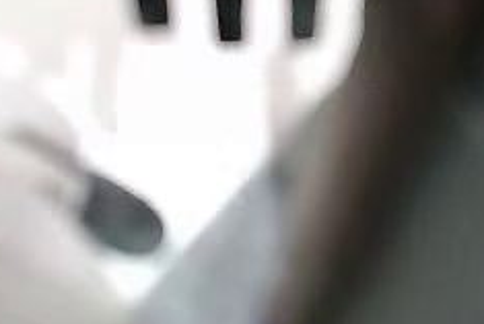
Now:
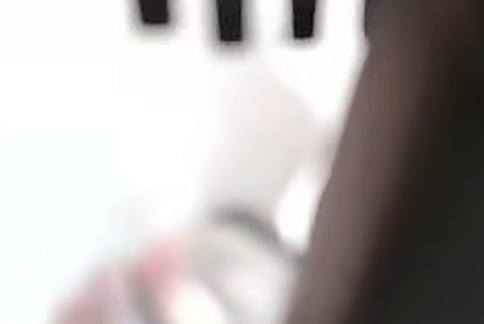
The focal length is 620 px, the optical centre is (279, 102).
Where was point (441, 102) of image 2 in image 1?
on the gripper
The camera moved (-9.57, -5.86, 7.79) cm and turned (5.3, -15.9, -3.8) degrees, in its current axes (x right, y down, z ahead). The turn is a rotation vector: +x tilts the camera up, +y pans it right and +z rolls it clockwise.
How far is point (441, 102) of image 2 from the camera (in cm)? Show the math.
Match in image 1: it moves with the camera, so can't triangulate
Estimated depth ≈ 5.7 cm
